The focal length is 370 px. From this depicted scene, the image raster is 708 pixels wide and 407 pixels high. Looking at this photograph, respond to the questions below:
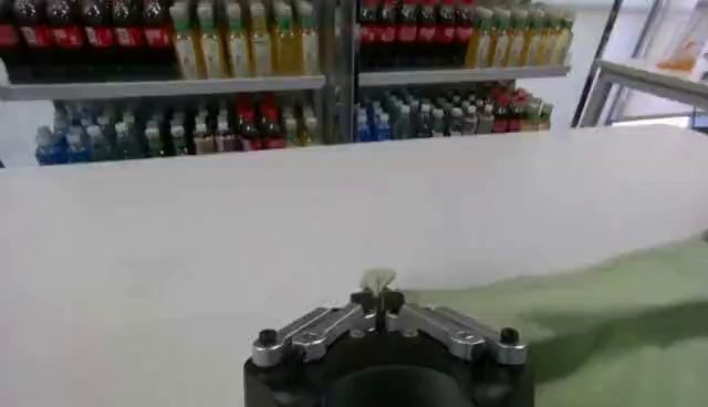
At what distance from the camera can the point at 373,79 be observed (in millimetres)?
1205

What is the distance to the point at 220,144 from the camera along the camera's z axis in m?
1.177

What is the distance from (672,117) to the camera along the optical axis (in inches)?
99.57

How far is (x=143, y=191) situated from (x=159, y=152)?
0.837 metres

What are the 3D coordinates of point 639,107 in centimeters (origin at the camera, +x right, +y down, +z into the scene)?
(192.0, -67.7, 243.8)

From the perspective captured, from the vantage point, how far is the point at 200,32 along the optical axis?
1046 mm

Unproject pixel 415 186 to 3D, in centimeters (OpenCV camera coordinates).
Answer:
(7.6, -2.7, 45.8)

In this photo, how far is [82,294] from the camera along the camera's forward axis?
0.287 m

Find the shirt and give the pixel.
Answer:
(597, 310)

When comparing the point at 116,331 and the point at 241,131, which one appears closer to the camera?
the point at 116,331

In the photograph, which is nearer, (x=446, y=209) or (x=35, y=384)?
(x=35, y=384)

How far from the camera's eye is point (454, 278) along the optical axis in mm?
323

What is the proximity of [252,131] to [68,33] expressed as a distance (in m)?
0.525

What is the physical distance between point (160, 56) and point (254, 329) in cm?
106.6

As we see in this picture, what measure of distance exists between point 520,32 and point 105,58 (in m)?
1.334

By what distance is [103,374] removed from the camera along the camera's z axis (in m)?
0.233

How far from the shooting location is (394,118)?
1360 mm

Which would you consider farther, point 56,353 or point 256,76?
point 256,76
